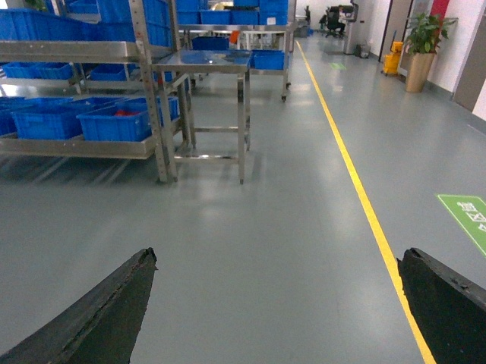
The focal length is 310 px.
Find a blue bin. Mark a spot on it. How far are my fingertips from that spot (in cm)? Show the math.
Where the fingertips would meet: pixel (274, 257), depth ~ 10.1 cm
Blue bin: pixel (100, 124), depth ~ 178.0 cm
Forward = object depth - fingertip depth = 178.0 - 10.1 = 167.9 cm
Right of the fingertips ~ -87.1 cm
Down from the fingertips ~ -39.9 cm
Distance = sqrt(forward**2 + right**2 + down**2) = sqrt(167.9**2 + (-87.1)**2 + (-39.9)**2) = 193.3 cm
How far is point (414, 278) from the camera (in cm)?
9.4
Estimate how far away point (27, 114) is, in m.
1.830
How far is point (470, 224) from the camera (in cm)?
173.4
